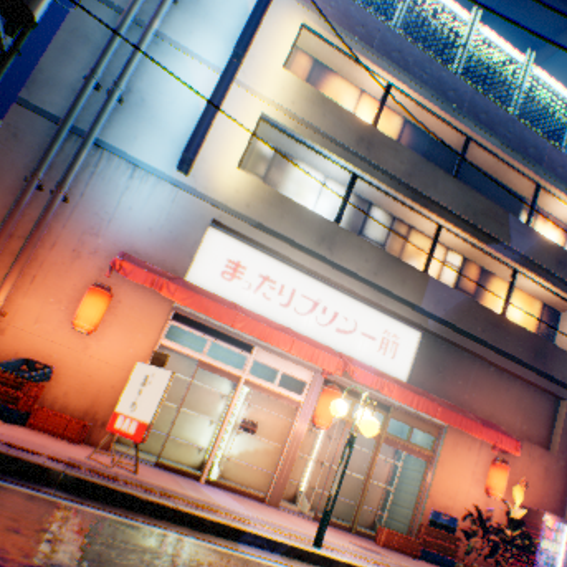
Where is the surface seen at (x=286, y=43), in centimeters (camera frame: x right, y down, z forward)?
(14, -593, 1372)

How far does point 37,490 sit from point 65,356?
5.25m

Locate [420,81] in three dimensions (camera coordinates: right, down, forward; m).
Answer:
(3.88, -5.59, 14.99)

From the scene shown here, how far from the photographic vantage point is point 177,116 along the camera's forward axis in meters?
12.4

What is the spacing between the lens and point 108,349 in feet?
35.8

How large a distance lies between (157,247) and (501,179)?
36.3 feet

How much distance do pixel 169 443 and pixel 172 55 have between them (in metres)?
8.99

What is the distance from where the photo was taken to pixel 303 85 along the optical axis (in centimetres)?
1365

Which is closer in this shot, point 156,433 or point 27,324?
point 27,324

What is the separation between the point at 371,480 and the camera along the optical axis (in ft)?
44.7

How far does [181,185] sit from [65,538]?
8.89 meters

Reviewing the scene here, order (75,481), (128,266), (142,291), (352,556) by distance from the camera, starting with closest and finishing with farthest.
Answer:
(75,481), (352,556), (128,266), (142,291)

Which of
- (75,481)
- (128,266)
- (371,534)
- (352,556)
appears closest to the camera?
(75,481)

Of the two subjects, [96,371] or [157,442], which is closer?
[96,371]

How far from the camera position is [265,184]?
13.9m

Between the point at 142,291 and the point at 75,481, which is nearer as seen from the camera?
the point at 75,481

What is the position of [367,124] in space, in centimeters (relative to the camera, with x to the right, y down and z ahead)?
(225, -412, 1408)

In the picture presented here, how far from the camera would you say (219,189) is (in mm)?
12360

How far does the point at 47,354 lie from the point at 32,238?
7.29 feet

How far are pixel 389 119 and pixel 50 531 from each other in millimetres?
14107

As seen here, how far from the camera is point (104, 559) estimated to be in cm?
401

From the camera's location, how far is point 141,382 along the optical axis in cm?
880

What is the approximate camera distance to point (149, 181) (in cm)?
1187
